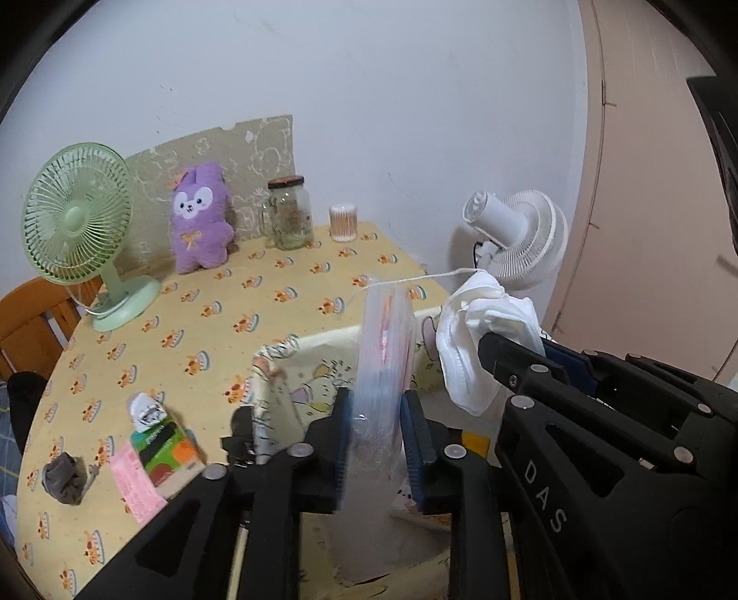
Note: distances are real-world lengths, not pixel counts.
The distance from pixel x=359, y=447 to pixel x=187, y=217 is 0.542 m.
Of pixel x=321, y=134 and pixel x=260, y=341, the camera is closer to pixel x=260, y=341.
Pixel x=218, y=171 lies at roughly 0.457 m from the camera.
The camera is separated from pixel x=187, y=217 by 0.433 m.
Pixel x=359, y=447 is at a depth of 0.103 m.
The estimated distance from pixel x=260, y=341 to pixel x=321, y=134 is 0.481 m.
